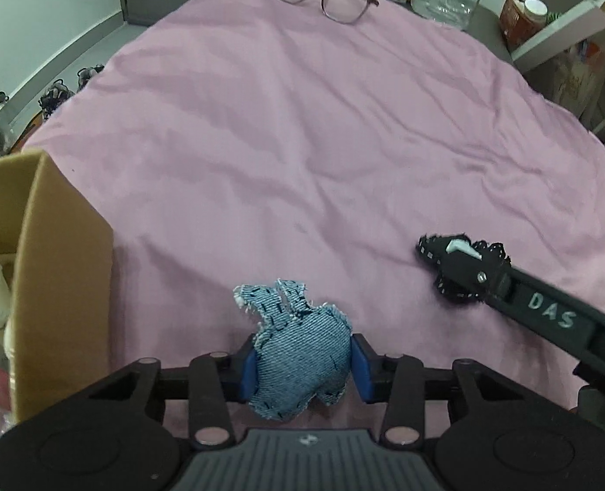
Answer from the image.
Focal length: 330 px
Okay, how far behind the spot at (254, 240) does the spot at (425, 20) sit? Give it in millimetres. No need to be exact. Answer: 151 millimetres.
Between the spot at (303, 258) and the spot at (331, 84), which is at greater depth? Answer: The spot at (331, 84).
depth of the spot at (524, 178)
Give it in millimetres. No need to be exact. Answer: 254 millimetres.
